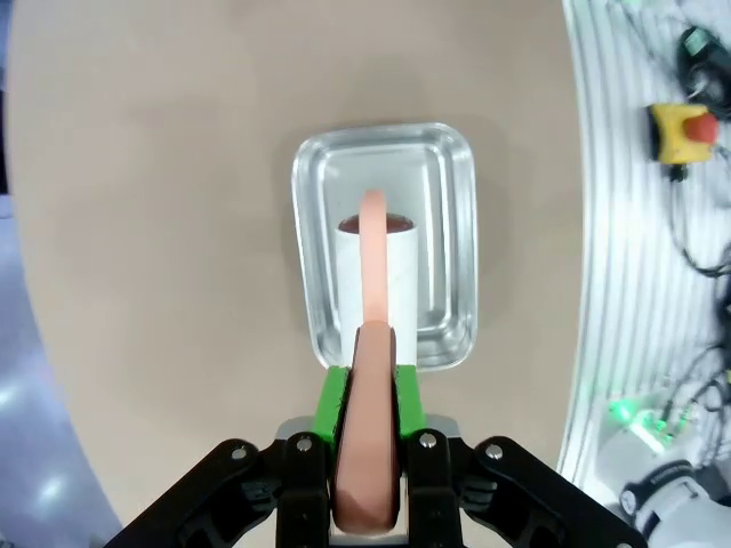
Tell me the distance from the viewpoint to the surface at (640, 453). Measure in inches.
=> About 19.1 inches.
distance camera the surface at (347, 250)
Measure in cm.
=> Close to 20.5 centimetres.
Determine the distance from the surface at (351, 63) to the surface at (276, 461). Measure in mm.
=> Looks like 305 millimetres.
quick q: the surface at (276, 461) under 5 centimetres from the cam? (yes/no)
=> no
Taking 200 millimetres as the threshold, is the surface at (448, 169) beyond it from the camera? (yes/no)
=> yes
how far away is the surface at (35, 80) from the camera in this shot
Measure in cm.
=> Looks like 30.5 centimetres.
